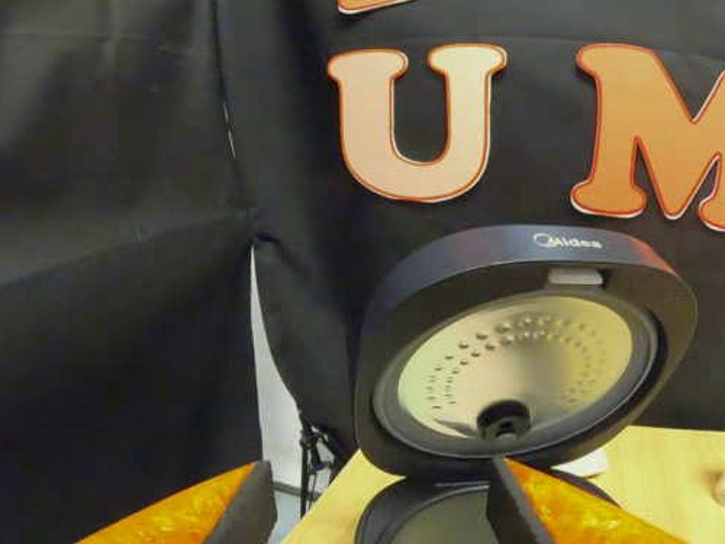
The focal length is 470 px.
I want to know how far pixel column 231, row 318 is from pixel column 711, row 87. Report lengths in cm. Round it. roughly 104 cm
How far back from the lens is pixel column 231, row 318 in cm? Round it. roughly 99 cm
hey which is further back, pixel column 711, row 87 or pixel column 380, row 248 pixel column 380, row 248
